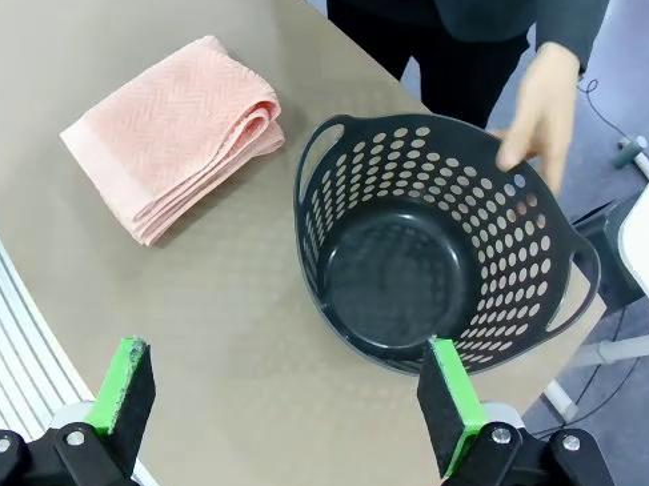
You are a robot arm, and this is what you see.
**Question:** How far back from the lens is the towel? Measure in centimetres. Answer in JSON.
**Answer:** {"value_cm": 60}

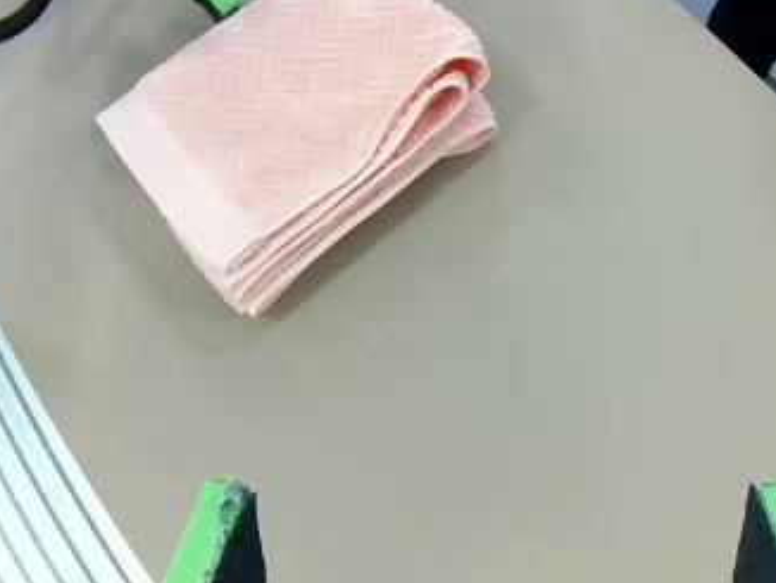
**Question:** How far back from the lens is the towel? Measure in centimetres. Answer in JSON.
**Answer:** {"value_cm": 60}

